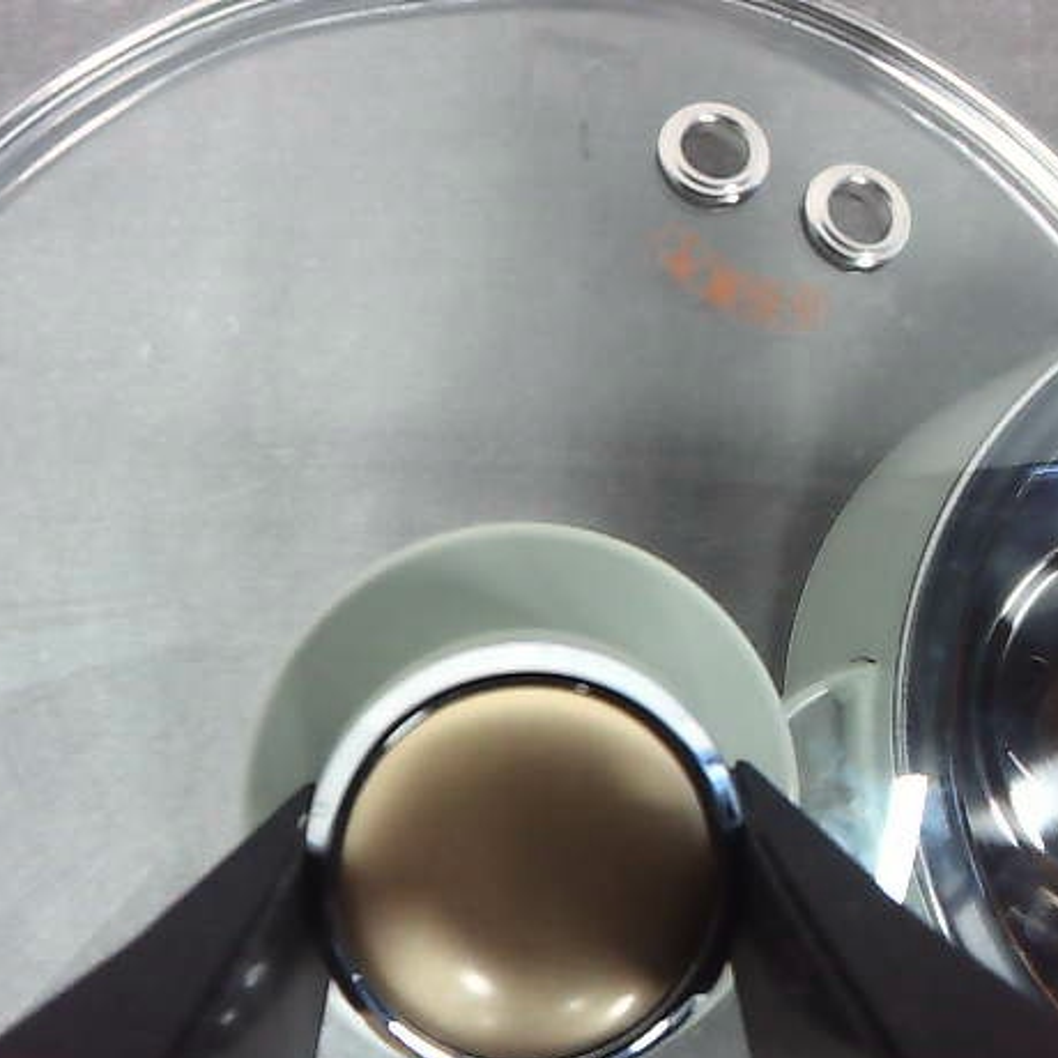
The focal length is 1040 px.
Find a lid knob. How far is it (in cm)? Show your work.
Location: (530, 861)
Endpoints: (305, 846), (731, 884)
Size in the image = sqrt((731 - 305)^2 + (884 - 846)^2) = 428 px
Real size ≈ 4.3 cm
Depth = focal length * real size / size in the image = 1040 * 4.3 / 428 = 10.4 cm
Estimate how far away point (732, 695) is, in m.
0.132
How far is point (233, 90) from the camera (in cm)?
43.5
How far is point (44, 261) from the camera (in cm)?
42.9
